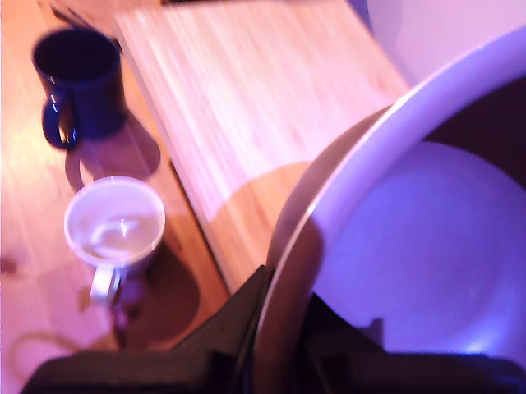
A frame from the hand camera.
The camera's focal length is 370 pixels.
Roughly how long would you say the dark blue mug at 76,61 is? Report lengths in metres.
approx. 0.118 m
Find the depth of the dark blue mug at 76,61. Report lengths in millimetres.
approx. 421 mm
